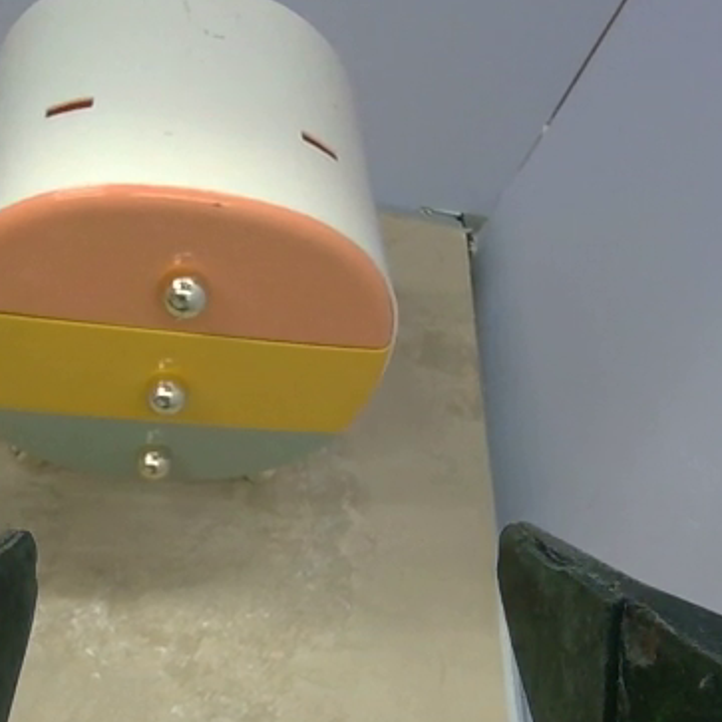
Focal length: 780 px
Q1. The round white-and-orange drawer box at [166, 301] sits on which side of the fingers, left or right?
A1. Left.

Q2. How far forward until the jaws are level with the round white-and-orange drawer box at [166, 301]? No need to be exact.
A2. 7in.

